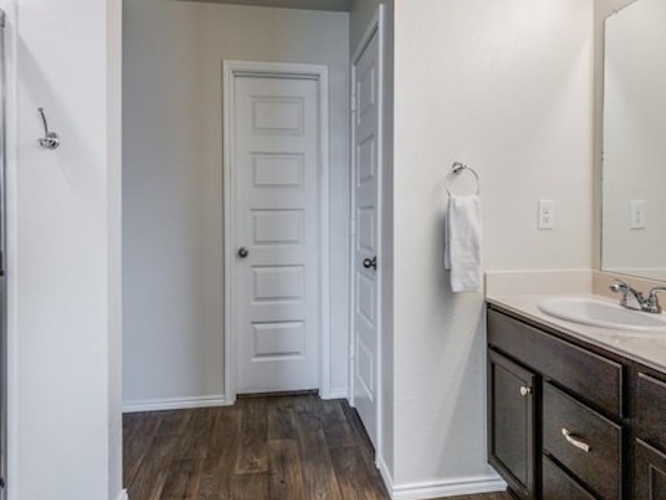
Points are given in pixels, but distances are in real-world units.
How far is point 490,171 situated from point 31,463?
2048mm

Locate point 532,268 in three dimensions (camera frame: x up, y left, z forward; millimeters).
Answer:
(-71, -839, 1878)

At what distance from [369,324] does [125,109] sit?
72.2 inches

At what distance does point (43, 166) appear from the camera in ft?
4.87

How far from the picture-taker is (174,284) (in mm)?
2574

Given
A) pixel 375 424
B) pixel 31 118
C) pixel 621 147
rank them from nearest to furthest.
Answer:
pixel 31 118 → pixel 621 147 → pixel 375 424

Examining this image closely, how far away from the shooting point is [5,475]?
5.04 feet

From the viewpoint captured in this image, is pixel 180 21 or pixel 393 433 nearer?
pixel 393 433

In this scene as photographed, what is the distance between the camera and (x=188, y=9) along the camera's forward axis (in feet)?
8.07

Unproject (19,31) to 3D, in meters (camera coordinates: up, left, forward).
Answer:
(0.76, 1.09, 1.44)

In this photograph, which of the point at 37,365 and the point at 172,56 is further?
the point at 172,56

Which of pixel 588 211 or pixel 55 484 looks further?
pixel 588 211

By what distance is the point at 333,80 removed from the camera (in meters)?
2.64

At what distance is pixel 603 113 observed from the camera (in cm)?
181

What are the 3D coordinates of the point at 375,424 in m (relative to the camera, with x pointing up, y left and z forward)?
(-0.81, -0.20, 2.11)

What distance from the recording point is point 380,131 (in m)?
1.89

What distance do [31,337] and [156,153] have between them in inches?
51.3

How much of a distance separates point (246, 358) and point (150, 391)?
0.58 metres

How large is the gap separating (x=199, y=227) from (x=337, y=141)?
3.25 feet

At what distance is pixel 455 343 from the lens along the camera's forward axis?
6.05 feet

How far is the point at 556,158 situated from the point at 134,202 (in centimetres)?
220

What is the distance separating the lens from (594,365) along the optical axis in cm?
126

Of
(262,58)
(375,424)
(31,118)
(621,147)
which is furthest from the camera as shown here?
(262,58)
